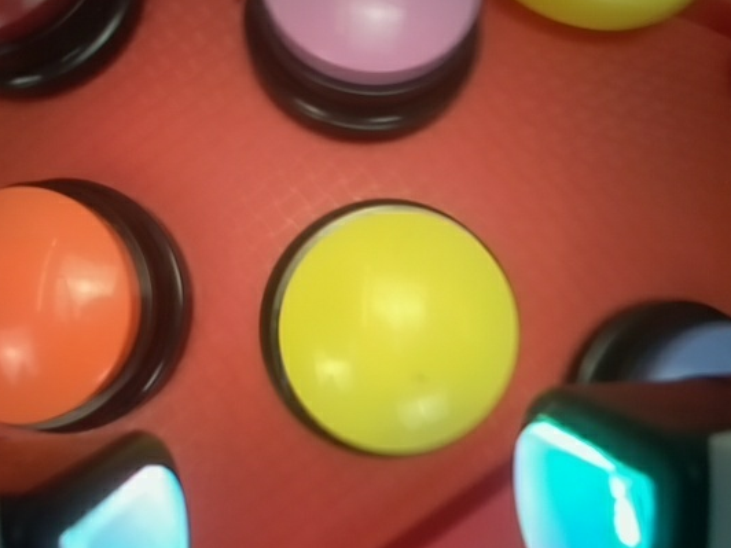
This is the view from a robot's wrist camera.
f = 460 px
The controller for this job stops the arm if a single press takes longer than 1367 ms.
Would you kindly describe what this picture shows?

Several round, domed buttons in colours such as yellow, orange, pink and blue sit on a red surface, with two dark gripper fingers with glowing bluish tips at the bottom.

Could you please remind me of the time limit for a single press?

The limit for a single press is 1367 ms.

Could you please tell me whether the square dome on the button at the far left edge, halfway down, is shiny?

The dome on that button is round rather than square, and it does look shiny.

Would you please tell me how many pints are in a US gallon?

Eight US pints

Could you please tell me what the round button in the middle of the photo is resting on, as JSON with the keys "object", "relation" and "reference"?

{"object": "round button in the middle", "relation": "on", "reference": "red surface"}

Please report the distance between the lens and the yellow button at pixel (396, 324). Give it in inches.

5.1

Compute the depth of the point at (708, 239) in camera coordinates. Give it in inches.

7.2

